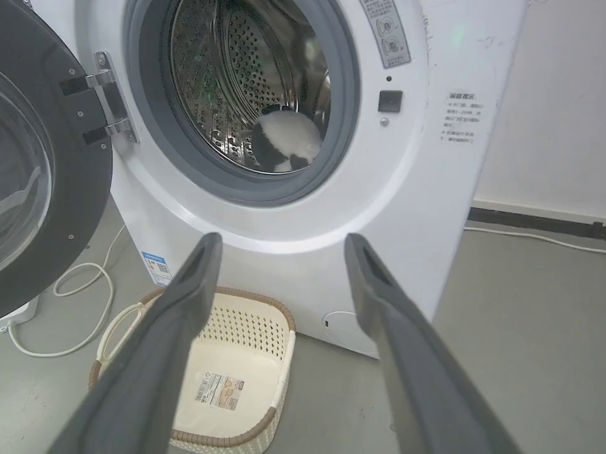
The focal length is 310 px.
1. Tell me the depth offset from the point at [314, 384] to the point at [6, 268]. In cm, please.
-19.4cm.
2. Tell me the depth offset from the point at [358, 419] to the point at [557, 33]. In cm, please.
11.0cm.
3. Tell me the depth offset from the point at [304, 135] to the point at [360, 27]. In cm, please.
-33.6cm.
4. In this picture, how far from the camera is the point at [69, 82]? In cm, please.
38.9cm.
